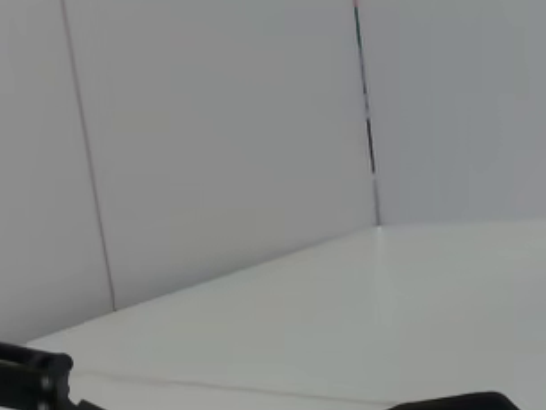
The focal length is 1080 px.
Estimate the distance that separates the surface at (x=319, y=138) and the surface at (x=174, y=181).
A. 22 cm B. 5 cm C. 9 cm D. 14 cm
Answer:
A
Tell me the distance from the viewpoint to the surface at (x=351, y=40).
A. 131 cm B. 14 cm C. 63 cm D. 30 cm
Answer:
A
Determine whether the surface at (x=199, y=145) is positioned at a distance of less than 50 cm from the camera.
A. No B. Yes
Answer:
A
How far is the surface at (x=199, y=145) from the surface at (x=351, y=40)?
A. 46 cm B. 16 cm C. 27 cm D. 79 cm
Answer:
C
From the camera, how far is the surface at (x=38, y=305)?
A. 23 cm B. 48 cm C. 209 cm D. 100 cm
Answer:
D
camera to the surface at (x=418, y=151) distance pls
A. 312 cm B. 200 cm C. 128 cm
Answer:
C
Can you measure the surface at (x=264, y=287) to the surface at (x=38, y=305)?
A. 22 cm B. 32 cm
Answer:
A
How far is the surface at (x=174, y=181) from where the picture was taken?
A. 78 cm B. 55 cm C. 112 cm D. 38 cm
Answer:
C
